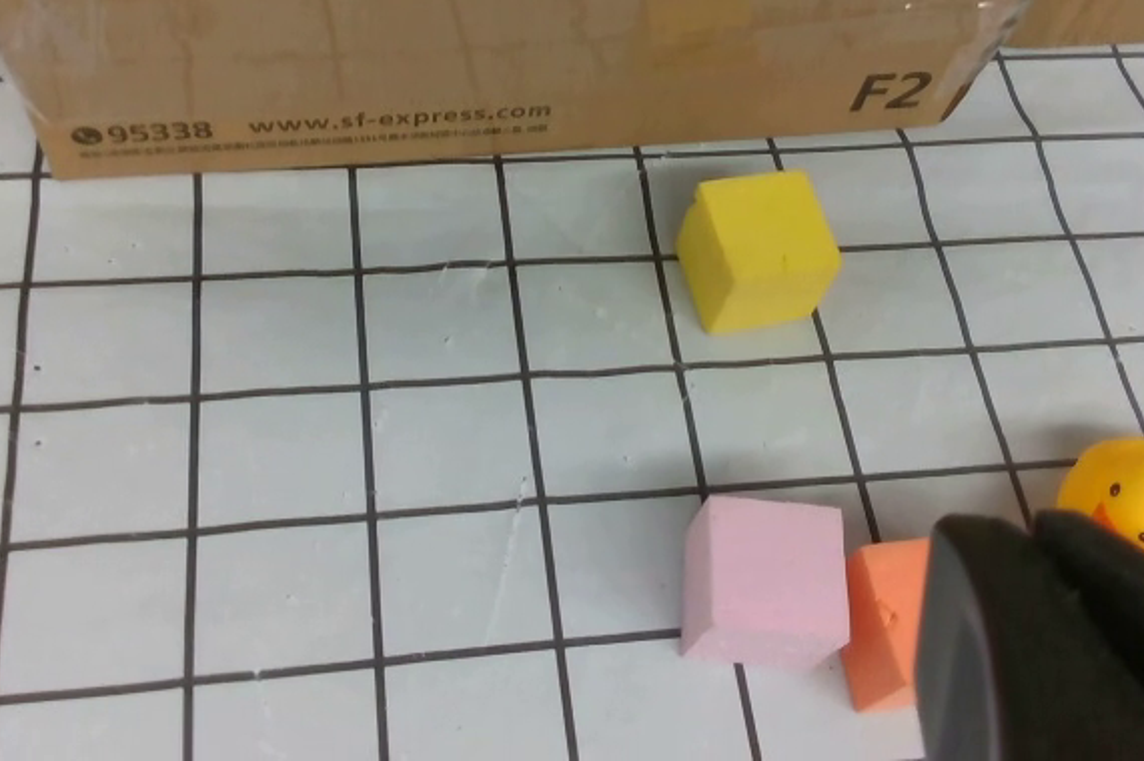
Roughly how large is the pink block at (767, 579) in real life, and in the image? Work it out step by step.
Physical size ≈ 4.5 cm
Edge pixels: (764, 664), (771, 502)
Apparent size = √((771 − 764)² + (664 − 502)²) = 162 px
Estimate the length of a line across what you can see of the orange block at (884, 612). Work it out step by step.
Physical size ≈ 4.4 cm
Edge pixels: (878, 709), (889, 543)
Apparent size = √((889 − 878)² + (709 − 543)²) = 166 px
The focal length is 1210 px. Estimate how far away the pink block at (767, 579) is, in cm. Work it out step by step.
Distance from the camera = focal length × physical size ÷ apparent size = 1210 × 4.5 ÷ 162 = 33.6 cm
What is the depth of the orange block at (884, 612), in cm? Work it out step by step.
Distance from the camera = focal length × physical size ÷ apparent size = 1210 × 4.4 ÷ 166 = 32.1 cm
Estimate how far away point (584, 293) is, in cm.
39.9
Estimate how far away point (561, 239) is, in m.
0.41
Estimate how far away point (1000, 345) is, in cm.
41.1
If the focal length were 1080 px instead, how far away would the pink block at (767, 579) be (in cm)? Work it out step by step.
Distance from the camera = focal length × physical size ÷ apparent size = 1080 × 4.5 ÷ 162 = 30.0 cm
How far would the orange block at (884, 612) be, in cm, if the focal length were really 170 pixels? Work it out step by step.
Distance from the camera = focal length × physical size ÷ apparent size = 170 × 4.4 ÷ 166 = 4.5 cm
